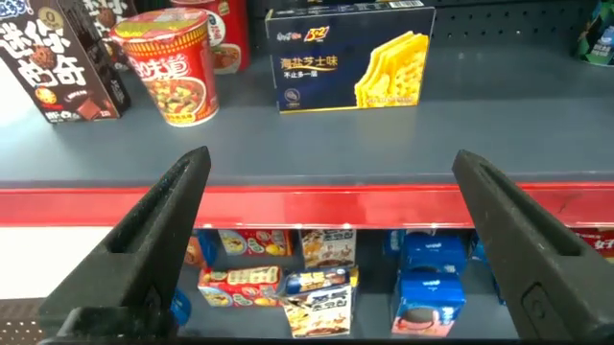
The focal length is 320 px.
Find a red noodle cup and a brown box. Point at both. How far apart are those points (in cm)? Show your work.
Red noodle cup: pixel (169, 62), depth ≈ 27.8 cm
Brown box: pixel (62, 62), depth ≈ 30.3 cm
Offset across the image ≈ 11.6 cm
Depth offset = 30.3 − 27.8 = 2.5 cm
Straight-line distance = √(offset across the image² + depth offset²) = √(11.6² + 2.5²) = 11.9 cm
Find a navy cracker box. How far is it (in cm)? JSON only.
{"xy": [350, 57], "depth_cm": 30.2}
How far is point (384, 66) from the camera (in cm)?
31.0
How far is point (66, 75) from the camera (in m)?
0.31
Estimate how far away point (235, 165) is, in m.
0.28
